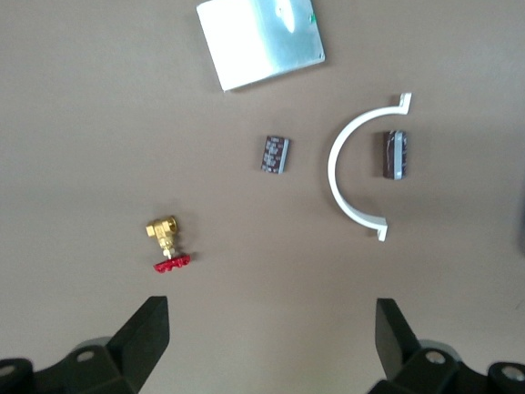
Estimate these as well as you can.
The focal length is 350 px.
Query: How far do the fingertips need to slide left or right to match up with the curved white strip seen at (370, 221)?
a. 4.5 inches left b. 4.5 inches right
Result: b. 4.5 inches right
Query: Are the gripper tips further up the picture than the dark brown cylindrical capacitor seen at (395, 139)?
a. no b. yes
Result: a. no
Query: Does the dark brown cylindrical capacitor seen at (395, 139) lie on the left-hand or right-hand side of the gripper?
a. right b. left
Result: a. right
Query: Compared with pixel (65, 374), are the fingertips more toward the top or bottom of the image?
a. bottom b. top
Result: b. top
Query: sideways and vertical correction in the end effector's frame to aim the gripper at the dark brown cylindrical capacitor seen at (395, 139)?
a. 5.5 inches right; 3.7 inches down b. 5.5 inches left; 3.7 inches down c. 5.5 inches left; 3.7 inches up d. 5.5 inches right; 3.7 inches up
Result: d. 5.5 inches right; 3.7 inches up
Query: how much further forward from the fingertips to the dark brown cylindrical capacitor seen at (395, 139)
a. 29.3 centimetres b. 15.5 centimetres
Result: a. 29.3 centimetres
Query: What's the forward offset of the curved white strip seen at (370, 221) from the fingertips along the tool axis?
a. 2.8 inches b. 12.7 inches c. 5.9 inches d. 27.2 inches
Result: b. 12.7 inches
